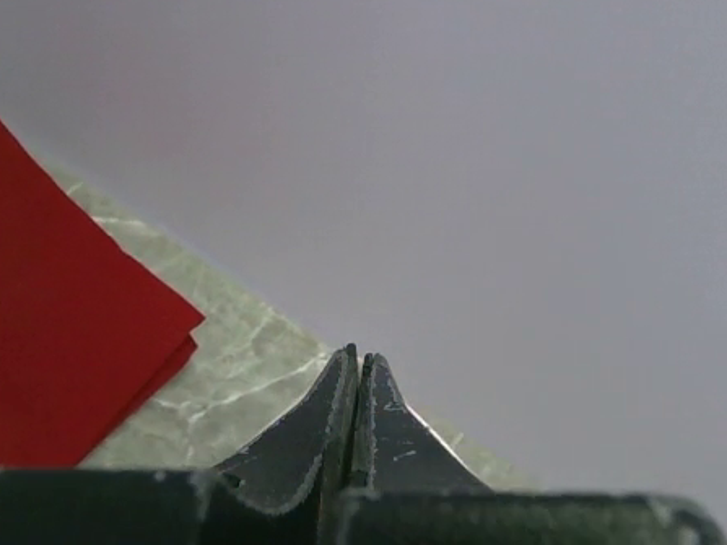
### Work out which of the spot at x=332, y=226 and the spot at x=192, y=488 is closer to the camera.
the spot at x=192, y=488

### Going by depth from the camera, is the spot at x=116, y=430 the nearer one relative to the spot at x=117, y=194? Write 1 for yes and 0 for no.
1

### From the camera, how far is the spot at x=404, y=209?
about 56.2 cm

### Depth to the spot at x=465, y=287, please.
about 60.8 cm

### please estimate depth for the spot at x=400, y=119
about 50.0 cm

